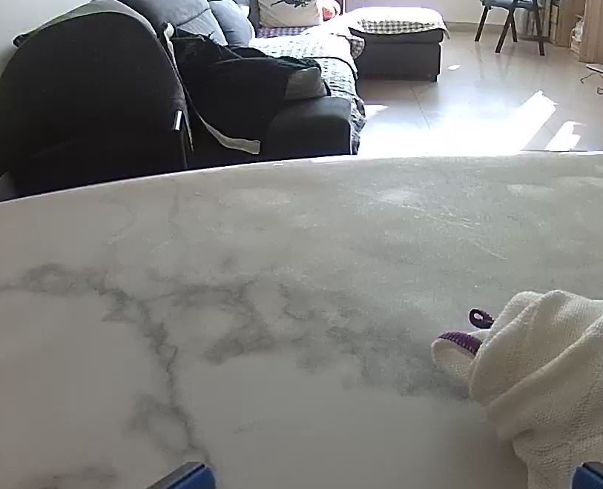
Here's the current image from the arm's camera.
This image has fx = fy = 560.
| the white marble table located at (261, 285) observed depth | 30.3 cm. |
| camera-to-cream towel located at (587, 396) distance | 15.6 cm. |
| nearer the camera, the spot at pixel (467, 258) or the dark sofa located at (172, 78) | The spot at pixel (467, 258). |
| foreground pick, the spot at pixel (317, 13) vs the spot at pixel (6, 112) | The spot at pixel (6, 112). |
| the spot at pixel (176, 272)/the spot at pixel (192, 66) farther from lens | The spot at pixel (192, 66). |
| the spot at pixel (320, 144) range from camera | 113.1 cm. |
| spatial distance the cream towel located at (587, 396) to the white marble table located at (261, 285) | 18.8 cm. |
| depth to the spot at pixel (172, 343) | 27.0 cm. |
